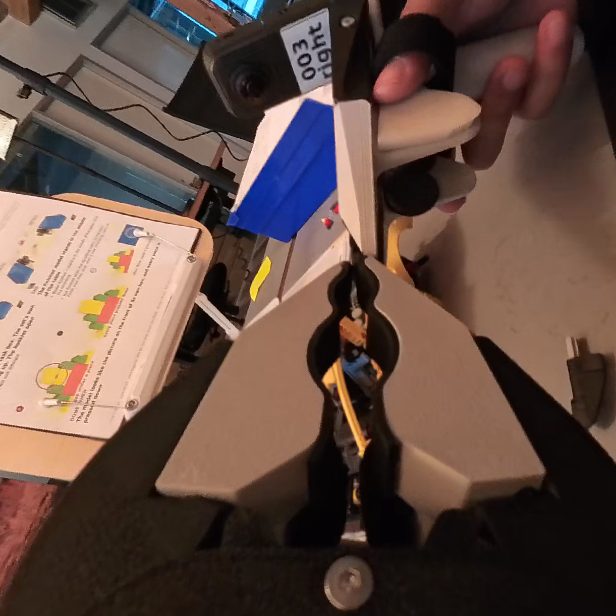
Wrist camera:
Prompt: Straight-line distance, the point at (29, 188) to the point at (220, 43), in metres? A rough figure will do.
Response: 5.04 m

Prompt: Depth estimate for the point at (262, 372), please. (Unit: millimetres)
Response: 88 mm

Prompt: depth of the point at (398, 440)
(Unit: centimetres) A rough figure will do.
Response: 7 cm

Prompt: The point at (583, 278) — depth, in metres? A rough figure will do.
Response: 0.17 m

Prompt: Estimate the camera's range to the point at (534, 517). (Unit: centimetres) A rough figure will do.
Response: 6 cm

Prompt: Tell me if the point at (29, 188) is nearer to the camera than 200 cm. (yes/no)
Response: No

